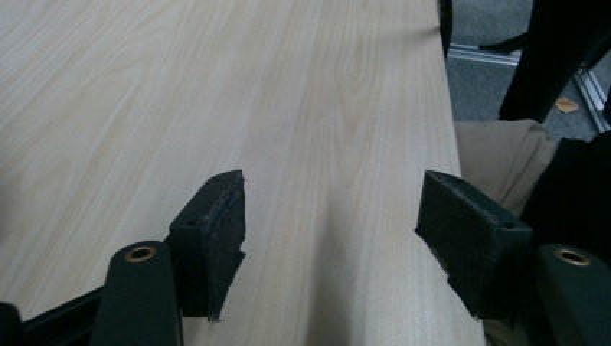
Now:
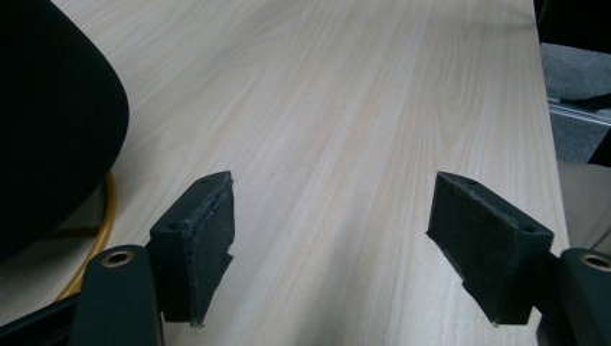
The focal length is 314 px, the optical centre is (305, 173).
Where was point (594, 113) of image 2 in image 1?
[508, 55]
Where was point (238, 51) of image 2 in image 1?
[114, 51]
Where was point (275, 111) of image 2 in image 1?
[163, 120]
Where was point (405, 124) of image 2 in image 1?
[306, 114]
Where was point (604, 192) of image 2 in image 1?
[507, 145]
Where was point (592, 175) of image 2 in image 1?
[498, 129]
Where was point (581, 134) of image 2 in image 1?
[499, 78]
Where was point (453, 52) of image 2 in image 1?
[352, 25]
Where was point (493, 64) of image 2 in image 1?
[393, 33]
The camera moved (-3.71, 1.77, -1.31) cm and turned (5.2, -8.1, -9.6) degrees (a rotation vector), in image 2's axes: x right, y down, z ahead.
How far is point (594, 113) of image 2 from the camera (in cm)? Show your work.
Same point in image 1: (508, 55)
Lens distortion: small
With the camera's turn undone = (508, 55) rotated by (-5.2, 8.1, 9.6) degrees = (588, 117)
Shift in x = 588 - 594 = -6 px, too small to triangulate
Depth by eye ≈ 124.0 cm
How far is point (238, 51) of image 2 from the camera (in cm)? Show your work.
Same point in image 1: (114, 51)
Lens distortion: small
With the camera's turn undone = (114, 51) rotated by (-5.2, 8.1, 9.6) degrees = (193, 66)
Shift in x = 193 - 238 = -45 px
Pixels from centre = 193 - 305 = -112 px
Depth = (focal length · move right - pixels from centre · move ahead) / shift = (314 · (-3.71) - (-112) · (-1.31)) / (-45) = (-1164.94 - 146.72) / (-45) = -1311.66 / (-45) = 29.1 cm
